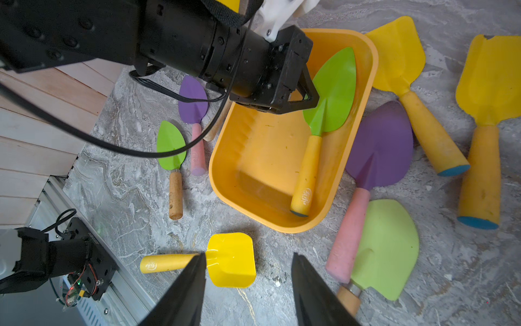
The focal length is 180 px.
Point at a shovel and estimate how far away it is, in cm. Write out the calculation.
Pixel: (395, 37)
Endpoints: (382, 26), (441, 175)
Size in pixels = sqrt((441 - 382)**2 + (175 - 26)**2) = 160 px
Actual size ~ 20.2 cm
Distance from the camera = focal length * actual size / size in pixels = 180 * 20.2 / 160 = 22.7 cm
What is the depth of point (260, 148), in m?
0.306
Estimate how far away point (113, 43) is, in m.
0.108
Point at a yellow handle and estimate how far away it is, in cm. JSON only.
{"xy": [447, 160], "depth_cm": 19.1}
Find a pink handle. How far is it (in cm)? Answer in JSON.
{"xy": [342, 255], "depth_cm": 20.4}
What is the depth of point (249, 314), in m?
0.257
